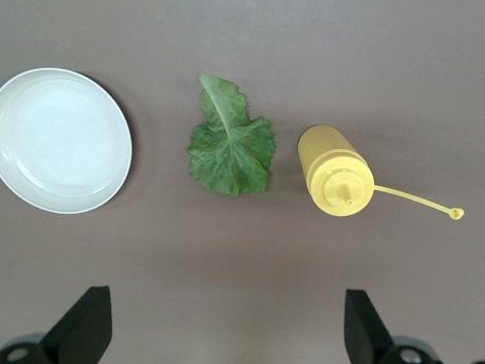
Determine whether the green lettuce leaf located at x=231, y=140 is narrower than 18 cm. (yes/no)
Yes

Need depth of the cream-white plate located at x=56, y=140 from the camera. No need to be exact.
Approx. 55 cm

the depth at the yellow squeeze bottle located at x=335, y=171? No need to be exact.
Approx. 37 cm

